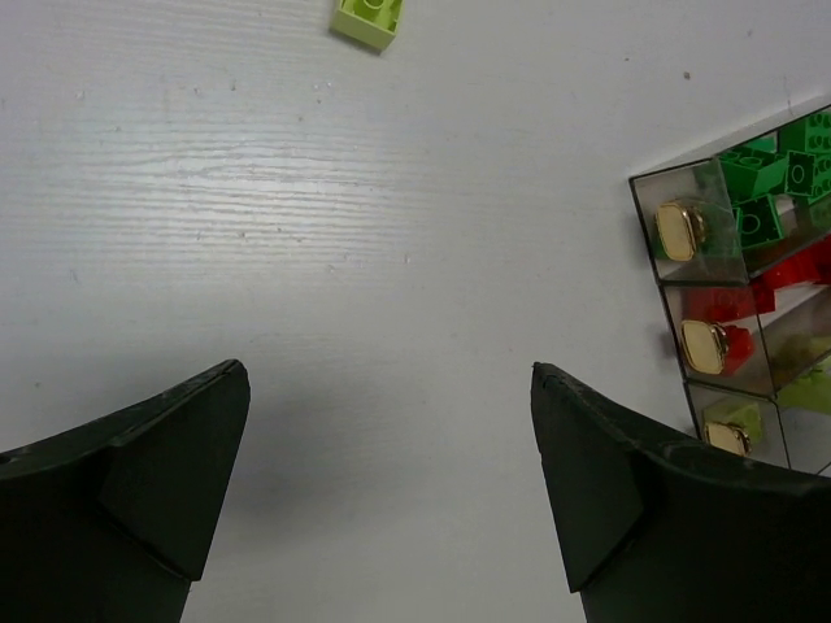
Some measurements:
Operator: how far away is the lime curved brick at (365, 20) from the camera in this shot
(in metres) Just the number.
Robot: 0.253
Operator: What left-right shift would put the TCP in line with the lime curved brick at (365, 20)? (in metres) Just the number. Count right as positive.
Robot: -0.016
